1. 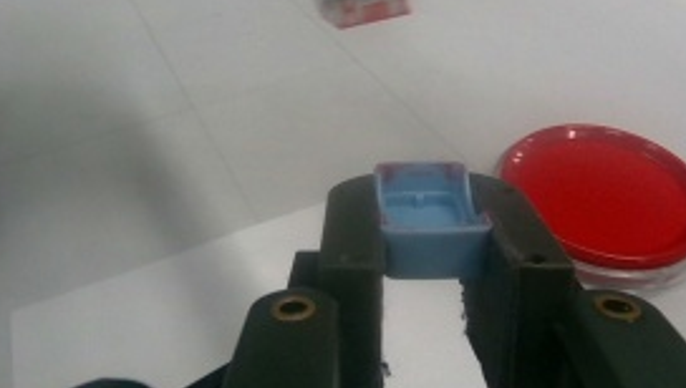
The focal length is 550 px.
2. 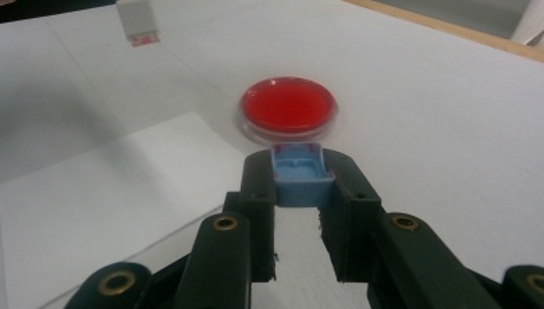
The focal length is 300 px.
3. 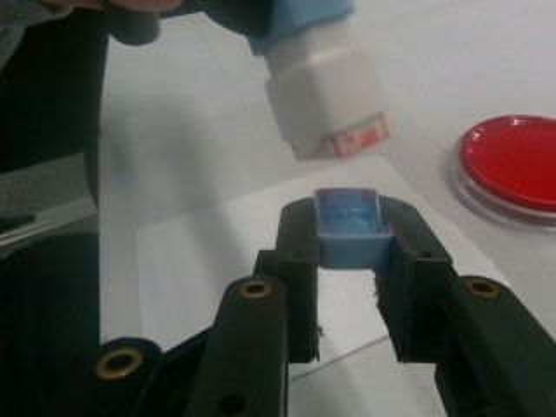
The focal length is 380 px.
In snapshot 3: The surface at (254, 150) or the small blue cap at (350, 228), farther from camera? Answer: surface at (254, 150)
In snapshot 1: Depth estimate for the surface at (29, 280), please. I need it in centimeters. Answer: 20.1
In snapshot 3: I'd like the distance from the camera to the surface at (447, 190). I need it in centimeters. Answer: 19.5
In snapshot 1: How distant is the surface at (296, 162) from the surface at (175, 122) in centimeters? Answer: 6.9
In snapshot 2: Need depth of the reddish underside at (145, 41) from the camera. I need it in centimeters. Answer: 15.1
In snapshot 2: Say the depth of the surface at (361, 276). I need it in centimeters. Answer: 7.8
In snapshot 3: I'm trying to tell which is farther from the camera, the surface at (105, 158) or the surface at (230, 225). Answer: surface at (105, 158)
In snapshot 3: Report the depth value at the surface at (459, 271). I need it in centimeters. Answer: 15.8
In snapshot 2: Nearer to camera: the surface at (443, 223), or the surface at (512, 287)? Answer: surface at (512, 287)
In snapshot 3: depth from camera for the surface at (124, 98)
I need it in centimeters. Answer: 32.3
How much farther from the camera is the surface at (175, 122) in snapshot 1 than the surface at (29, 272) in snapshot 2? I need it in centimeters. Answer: 11.2
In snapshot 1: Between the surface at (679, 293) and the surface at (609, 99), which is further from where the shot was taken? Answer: surface at (609, 99)
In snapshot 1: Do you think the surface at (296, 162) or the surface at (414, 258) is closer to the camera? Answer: surface at (414, 258)
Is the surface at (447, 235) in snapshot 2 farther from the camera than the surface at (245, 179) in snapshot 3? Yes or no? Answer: No
